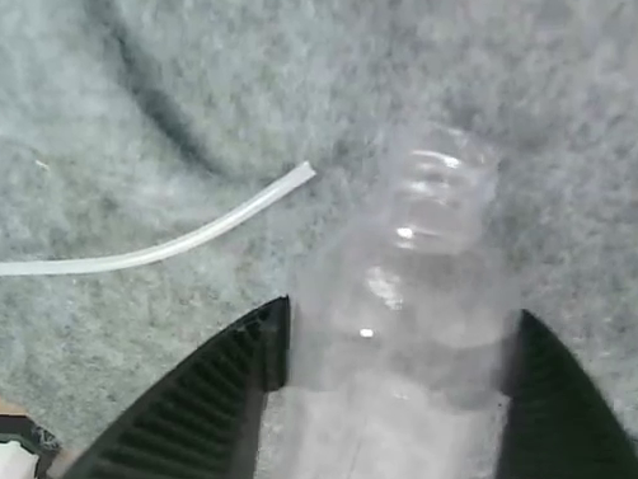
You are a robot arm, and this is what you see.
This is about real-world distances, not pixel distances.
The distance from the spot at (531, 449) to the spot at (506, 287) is four centimetres.
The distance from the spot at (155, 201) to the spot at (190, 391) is five centimetres.
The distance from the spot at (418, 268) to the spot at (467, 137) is three centimetres.
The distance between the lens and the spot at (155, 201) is thirteen centimetres.
